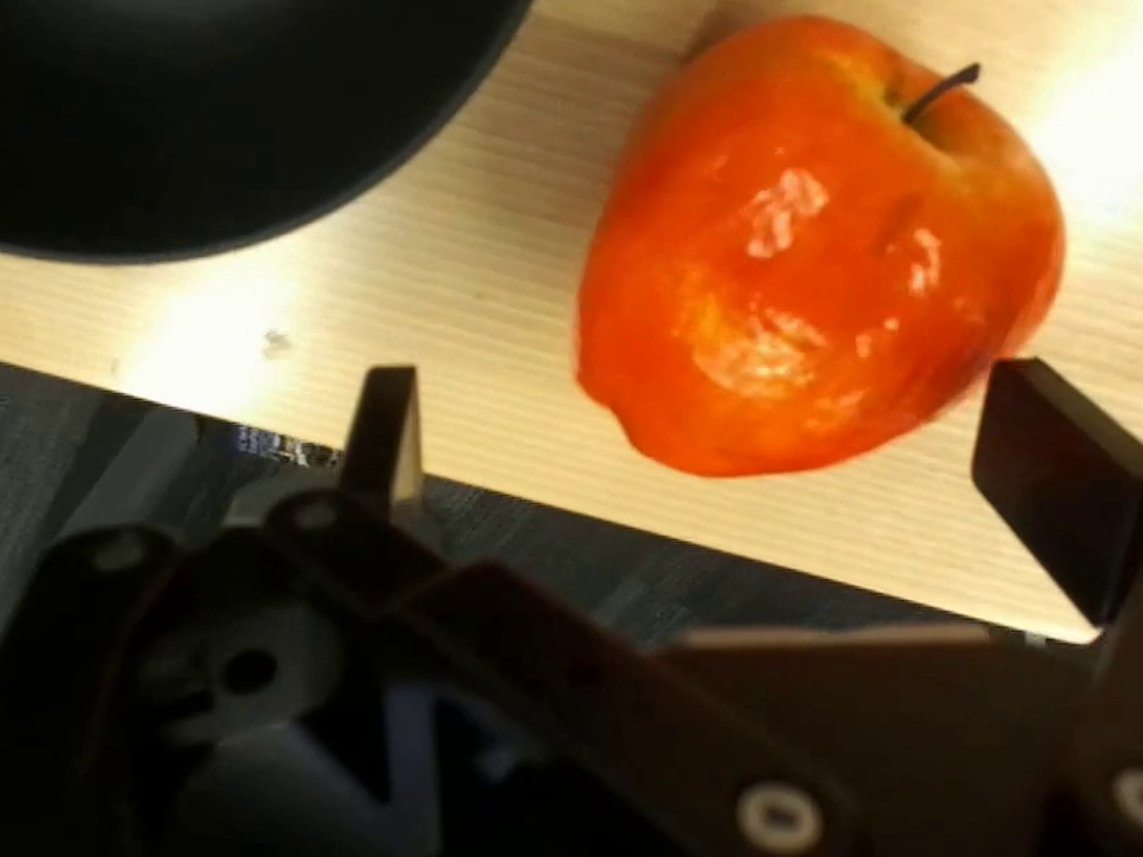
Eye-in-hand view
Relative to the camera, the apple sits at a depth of 0.15 meters.
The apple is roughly 0.08 meters across.
